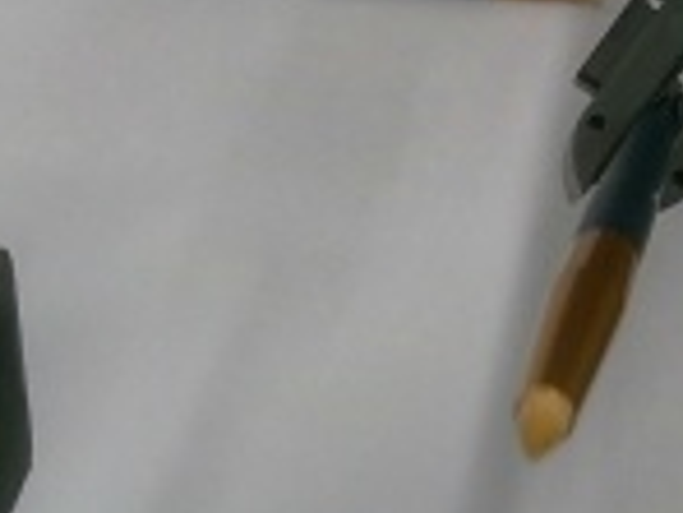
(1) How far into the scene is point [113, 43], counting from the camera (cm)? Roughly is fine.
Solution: 25
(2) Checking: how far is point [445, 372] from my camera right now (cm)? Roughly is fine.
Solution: 23
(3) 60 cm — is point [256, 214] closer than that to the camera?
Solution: yes
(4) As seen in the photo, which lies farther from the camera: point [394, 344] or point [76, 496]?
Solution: point [394, 344]
